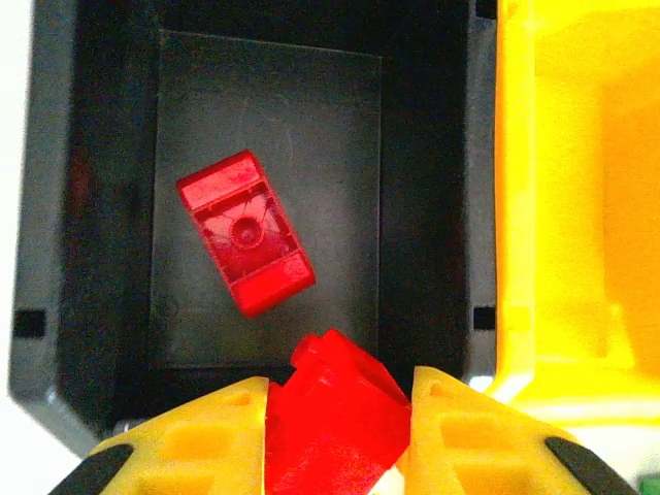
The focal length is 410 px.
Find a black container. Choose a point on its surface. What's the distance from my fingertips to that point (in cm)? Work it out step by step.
Where the fingertips would meet: pixel (337, 397), depth: about 9.4 cm
Black container: pixel (361, 105), depth: about 18.6 cm
Ahead = object depth - fingertip depth = 18.6 - 9.4 = 9.2 cm
Right of the fingertips: about 1.3 cm
Down from the fingertips: about -10.0 cm
Total distance = sqrt(ahead^2 + right^2 + down^2) = sqrt(9.2^2 + 1.3^2 + (-10.0)^2) = 13.7 cm
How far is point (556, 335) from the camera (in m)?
0.200
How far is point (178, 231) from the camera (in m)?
0.169
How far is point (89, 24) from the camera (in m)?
0.103
